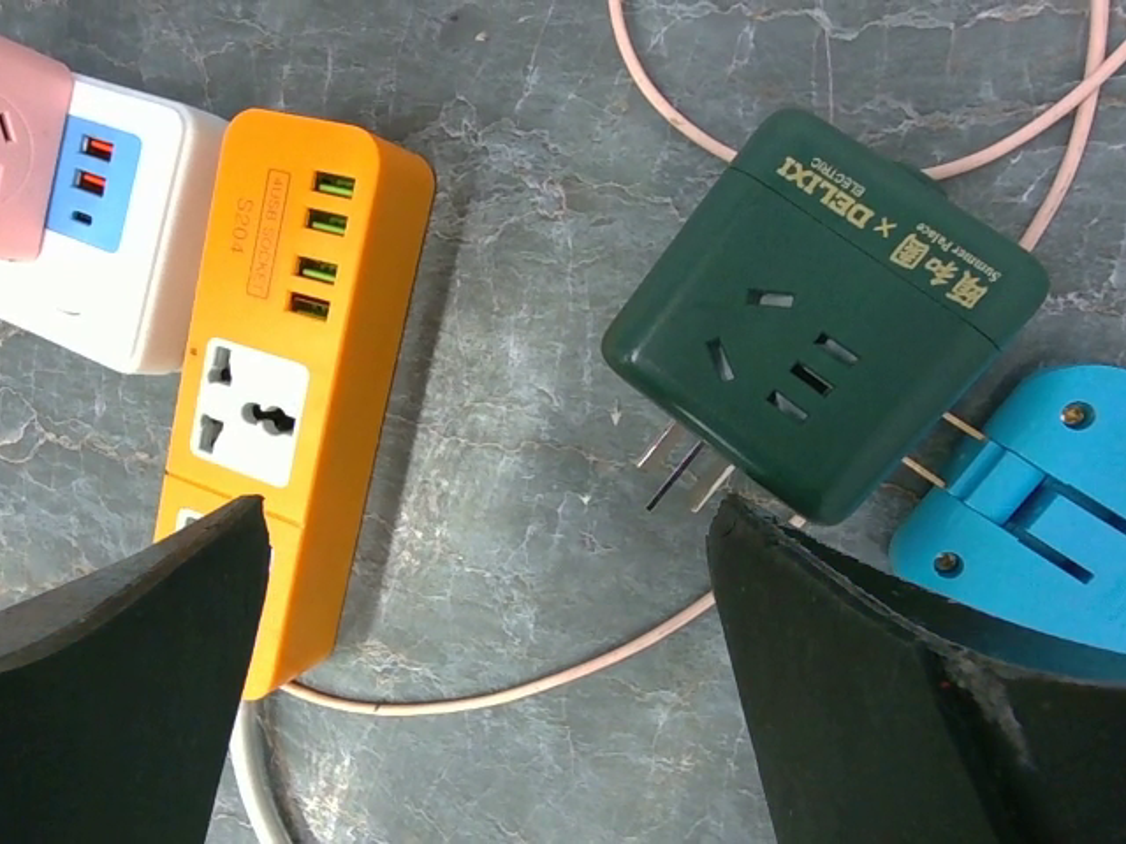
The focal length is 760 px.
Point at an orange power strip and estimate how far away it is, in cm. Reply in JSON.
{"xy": [321, 210], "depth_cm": 19.3}
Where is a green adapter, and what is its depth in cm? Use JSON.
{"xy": [833, 299], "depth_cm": 13.0}
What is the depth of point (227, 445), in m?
0.208
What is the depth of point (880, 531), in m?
0.183
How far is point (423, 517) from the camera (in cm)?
22.4
